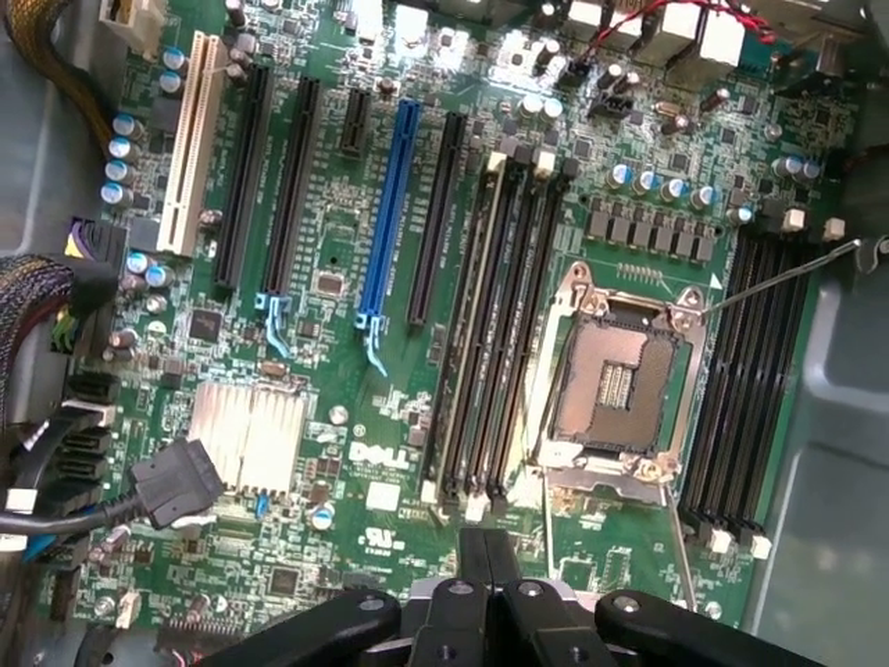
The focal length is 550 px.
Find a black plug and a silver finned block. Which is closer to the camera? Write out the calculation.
Black plug: pixel (179, 481), depth ≈ 17.3 cm
Silver finned block: pixel (247, 434), depth ≈ 22.7 cm
Depths: 17.3 < 22.7
Closer: black plug
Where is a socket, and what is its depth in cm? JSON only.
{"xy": [611, 374], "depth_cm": 25.1}
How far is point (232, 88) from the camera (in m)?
0.23
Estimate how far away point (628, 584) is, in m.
0.26
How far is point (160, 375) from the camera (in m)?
0.23
